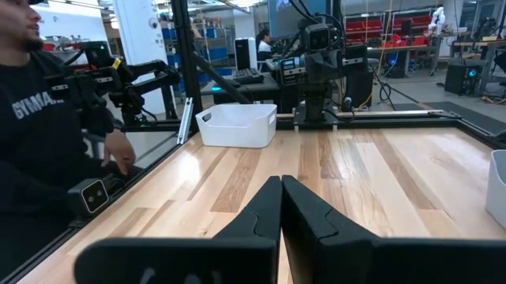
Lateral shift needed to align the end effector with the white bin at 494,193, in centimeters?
right 30.8 cm
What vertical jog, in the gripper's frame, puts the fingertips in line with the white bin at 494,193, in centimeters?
down 12.7 cm
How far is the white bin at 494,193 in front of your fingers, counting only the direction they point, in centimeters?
20.1 cm
